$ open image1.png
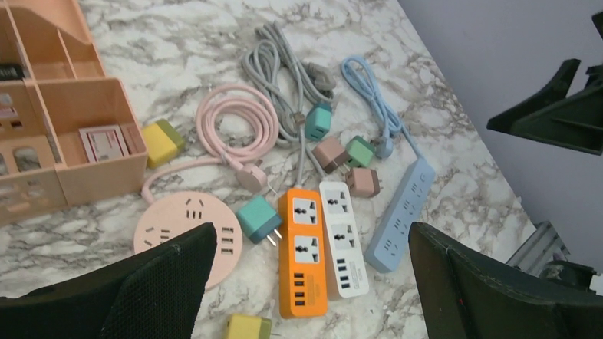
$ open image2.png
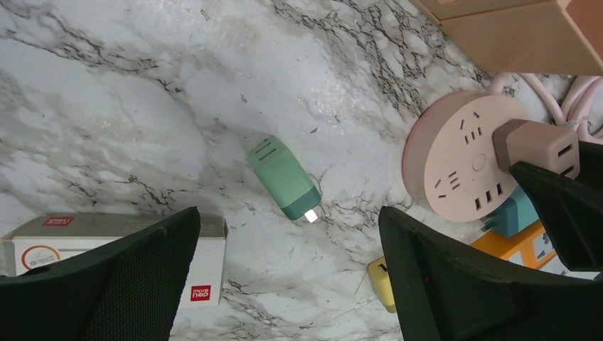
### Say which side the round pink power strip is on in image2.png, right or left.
right

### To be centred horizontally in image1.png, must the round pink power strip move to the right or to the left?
right

